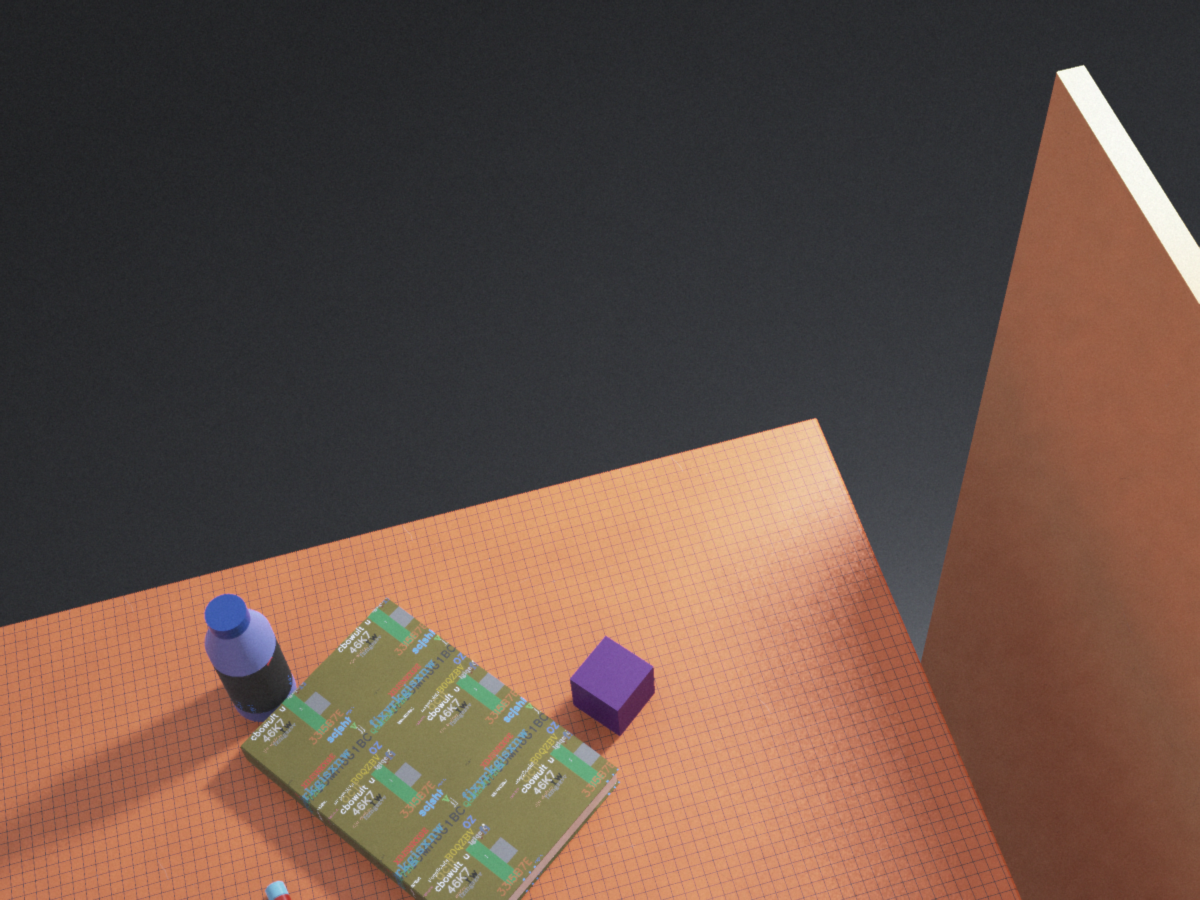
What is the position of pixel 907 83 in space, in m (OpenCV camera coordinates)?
(0.470, -0.560, 2.582)

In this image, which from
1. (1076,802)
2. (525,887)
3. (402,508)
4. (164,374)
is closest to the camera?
(525,887)

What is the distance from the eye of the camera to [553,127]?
2568 mm

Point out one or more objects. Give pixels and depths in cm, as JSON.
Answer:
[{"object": "bottle", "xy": [247, 657], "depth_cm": 121.5}, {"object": "cube", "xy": [612, 685], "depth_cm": 124.4}]

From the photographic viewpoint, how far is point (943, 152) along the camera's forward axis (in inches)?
98.34

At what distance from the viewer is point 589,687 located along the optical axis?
4.082ft

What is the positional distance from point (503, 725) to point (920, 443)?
1.098 meters

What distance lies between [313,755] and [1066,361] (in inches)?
25.09

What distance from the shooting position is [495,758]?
1.238m

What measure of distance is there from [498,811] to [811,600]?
11.77 inches

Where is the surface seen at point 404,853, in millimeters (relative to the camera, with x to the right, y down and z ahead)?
(-139, 287, 1201)

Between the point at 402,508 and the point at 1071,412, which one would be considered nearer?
the point at 1071,412

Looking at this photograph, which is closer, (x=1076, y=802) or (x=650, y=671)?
(x=650, y=671)

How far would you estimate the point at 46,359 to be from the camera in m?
2.367

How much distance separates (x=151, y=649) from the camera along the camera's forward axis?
133.2 cm

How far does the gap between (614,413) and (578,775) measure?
1.076m

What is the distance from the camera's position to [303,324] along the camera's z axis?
2.378 m

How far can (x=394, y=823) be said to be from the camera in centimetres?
121.4
